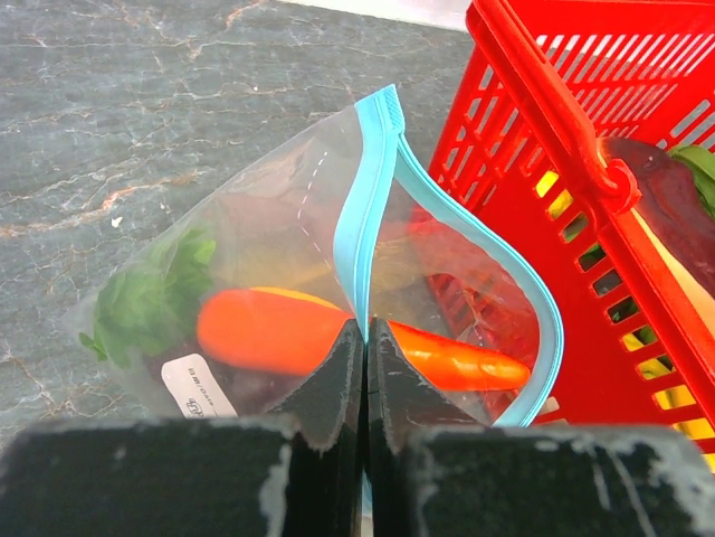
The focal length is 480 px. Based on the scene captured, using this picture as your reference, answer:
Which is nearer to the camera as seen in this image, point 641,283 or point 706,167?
point 641,283

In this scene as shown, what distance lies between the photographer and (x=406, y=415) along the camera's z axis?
79 millimetres

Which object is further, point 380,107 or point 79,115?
point 79,115

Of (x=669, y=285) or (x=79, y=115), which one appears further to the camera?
(x=79, y=115)

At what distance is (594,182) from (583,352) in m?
0.103

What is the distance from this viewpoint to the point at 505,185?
0.300 m

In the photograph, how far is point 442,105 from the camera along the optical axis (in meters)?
0.575

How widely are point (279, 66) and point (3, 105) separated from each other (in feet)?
0.850

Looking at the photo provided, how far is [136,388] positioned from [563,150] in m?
0.300

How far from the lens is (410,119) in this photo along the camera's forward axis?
21.68 inches

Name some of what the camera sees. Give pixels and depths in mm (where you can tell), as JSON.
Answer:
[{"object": "zip-top bag", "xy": [260, 246]}, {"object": "carrot", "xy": [260, 330], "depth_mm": 240}, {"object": "zipper", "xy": [368, 190], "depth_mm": 141}]

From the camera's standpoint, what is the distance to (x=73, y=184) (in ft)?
1.340

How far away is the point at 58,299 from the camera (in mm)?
363

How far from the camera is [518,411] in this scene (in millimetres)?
224

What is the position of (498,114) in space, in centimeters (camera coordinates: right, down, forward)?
(8.9, -9.7, 30.0)

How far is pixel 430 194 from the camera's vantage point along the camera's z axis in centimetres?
16.7

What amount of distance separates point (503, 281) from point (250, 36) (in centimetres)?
46.5

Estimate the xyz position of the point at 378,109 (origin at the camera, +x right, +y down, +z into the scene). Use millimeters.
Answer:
(7, -50, 151)
